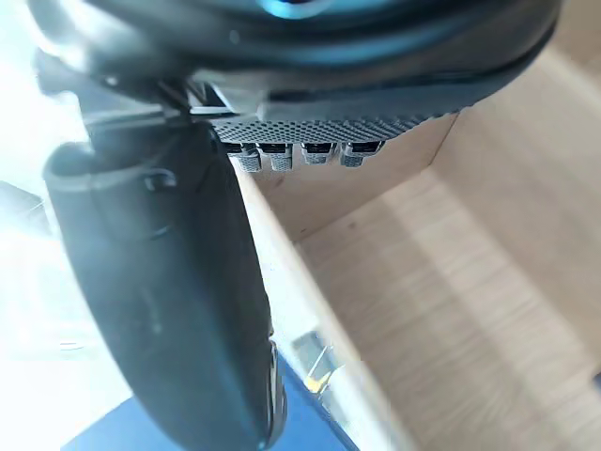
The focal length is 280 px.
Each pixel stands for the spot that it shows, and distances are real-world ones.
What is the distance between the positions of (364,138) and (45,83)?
7.4 cm

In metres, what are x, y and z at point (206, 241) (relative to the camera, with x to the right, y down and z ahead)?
(-0.020, 0.003, 0.058)

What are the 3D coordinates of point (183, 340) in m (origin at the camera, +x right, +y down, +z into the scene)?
(-0.025, 0.023, 0.059)

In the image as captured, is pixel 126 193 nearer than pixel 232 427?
Yes

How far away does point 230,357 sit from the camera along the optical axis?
0.214 feet

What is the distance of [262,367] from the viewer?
0.076 m

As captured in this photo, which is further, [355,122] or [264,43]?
[355,122]

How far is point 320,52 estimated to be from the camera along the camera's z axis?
45 millimetres

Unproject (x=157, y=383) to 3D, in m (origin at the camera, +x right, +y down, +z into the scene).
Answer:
(-0.032, 0.034, 0.062)

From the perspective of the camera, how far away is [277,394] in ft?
0.287

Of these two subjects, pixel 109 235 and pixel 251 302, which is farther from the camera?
pixel 251 302

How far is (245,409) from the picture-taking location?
0.071 m

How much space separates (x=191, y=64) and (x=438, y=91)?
4.5 centimetres

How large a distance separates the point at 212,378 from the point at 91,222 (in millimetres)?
42

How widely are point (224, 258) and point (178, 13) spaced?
43 mm

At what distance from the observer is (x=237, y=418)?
71mm

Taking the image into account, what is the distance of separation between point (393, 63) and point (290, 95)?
0.061ft

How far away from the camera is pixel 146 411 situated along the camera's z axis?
65mm

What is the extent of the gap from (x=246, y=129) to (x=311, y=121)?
0.055ft

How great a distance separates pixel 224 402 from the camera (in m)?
0.068

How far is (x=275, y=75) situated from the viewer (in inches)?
1.91
